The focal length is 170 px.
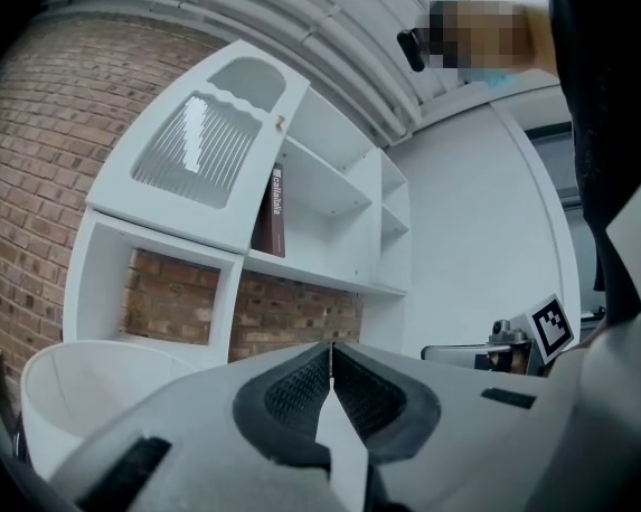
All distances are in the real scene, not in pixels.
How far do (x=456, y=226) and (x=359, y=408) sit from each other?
1.143m

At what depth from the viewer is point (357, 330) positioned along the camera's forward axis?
92.5 cm

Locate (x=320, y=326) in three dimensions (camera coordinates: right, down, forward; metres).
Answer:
(-0.002, 0.338, 0.763)

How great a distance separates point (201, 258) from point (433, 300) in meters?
1.077

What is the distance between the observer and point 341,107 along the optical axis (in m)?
1.072

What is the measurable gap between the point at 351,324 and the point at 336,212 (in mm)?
613

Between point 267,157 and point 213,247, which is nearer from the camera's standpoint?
point 213,247

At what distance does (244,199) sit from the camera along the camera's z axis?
0.967 ft

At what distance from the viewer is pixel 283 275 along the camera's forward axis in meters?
0.531

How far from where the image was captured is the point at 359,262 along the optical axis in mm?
592

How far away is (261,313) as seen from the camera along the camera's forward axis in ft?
1.956

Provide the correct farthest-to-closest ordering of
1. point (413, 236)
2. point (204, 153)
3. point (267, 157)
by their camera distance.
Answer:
point (413, 236)
point (267, 157)
point (204, 153)

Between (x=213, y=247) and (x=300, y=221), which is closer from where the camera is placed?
(x=213, y=247)

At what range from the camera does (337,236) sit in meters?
0.713

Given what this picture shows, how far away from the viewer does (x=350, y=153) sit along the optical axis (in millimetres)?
742

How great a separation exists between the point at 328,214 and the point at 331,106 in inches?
17.44

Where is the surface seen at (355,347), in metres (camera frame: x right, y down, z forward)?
(0.022, 0.059, 0.099)

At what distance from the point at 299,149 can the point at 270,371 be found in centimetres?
48.8

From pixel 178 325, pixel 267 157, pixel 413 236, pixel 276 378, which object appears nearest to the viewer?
pixel 276 378

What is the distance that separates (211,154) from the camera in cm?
26.6

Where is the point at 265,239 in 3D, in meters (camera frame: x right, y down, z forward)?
(-0.129, -0.038, 0.388)

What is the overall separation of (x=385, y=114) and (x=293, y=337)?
1.522 metres

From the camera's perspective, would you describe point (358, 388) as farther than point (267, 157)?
No
